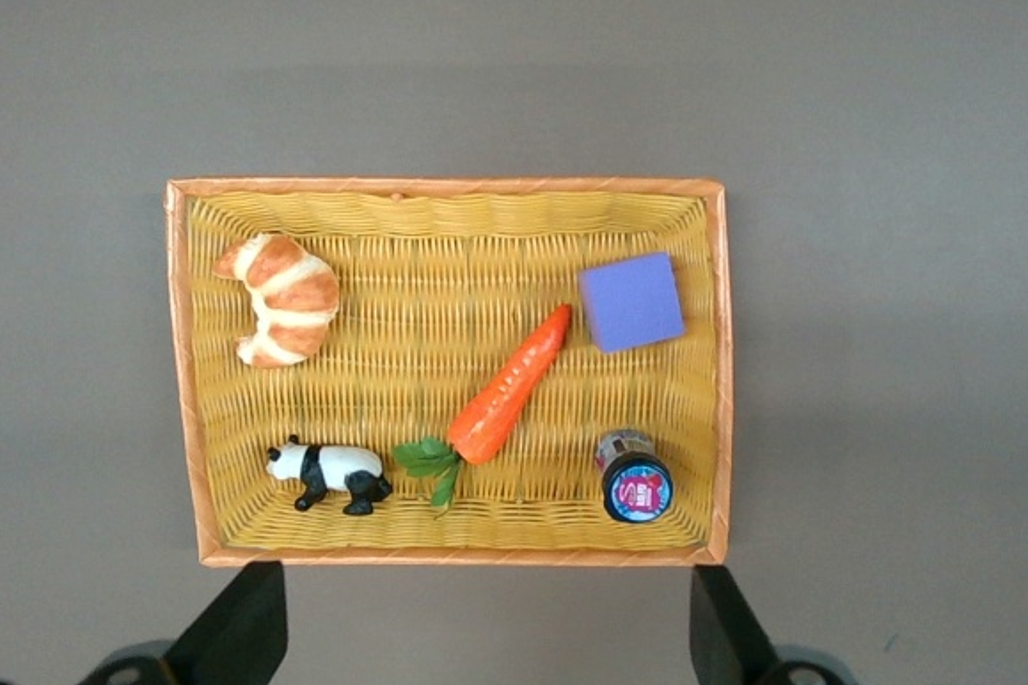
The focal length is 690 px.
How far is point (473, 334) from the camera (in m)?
0.55
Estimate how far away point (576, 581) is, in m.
0.58
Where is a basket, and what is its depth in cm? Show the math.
Pixel: (451, 267)
Edges: (178, 371), (730, 371)
Size in pixels = 730 - 178 = 552 px
Physical size ~ 39.6 cm
Distance from the camera = focal length * physical size / size in pixels = 690 * 39.6 / 552 = 49.5 cm
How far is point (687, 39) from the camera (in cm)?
53.0
